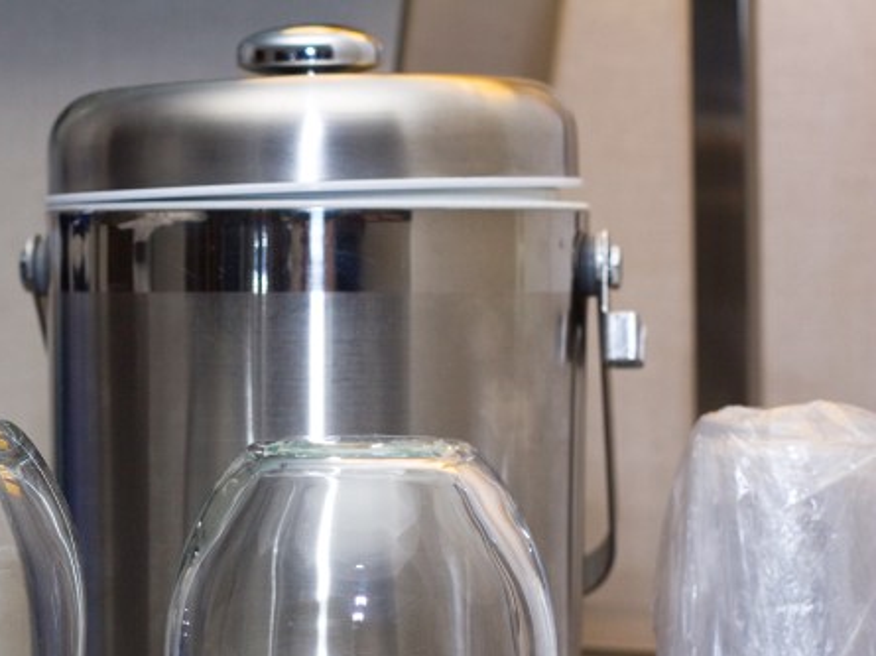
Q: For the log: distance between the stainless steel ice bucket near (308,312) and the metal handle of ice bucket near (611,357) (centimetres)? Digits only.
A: 10.2
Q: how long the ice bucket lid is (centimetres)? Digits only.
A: 14.0
